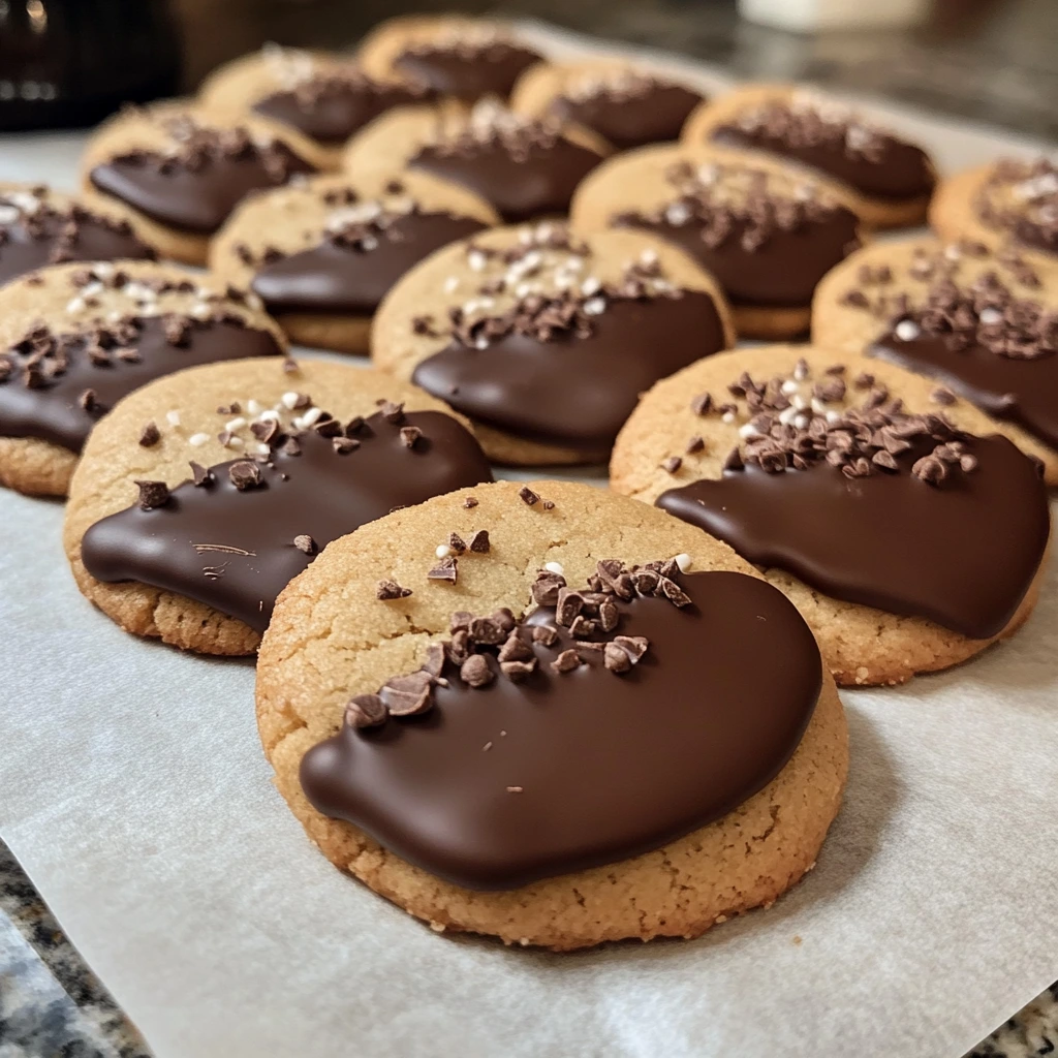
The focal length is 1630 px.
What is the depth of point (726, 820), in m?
0.187
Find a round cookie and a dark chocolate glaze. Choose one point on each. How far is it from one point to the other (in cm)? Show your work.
Round cookie: pixel (507, 765), depth ~ 17.9 cm
Dark chocolate glaze: pixel (584, 746), depth ~ 18.1 cm
Offset in the image plane ~ 0.9 cm
Depth offset = 18.1 - 17.9 = 0.2 cm
Total distance = sqrt(offset in the image plane**2 + depth offset**2) = sqrt(0.9**2 + 0.2**2) = 0.9 cm
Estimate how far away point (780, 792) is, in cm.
19.0
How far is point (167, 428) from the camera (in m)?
0.230
